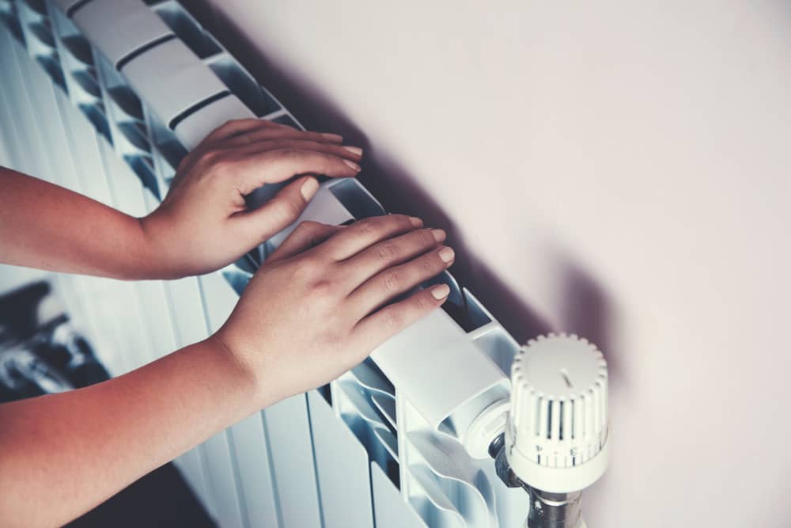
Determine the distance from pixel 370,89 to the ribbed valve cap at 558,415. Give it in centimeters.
27.3
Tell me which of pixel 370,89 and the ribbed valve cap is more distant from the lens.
pixel 370,89
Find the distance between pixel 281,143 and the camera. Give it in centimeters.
78.5
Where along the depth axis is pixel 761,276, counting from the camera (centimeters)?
55.9
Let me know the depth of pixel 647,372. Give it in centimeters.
64.2
